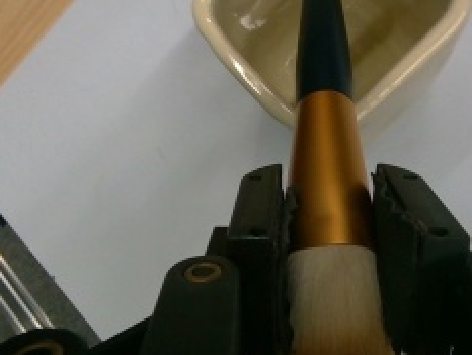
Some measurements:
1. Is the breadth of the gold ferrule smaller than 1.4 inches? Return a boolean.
True
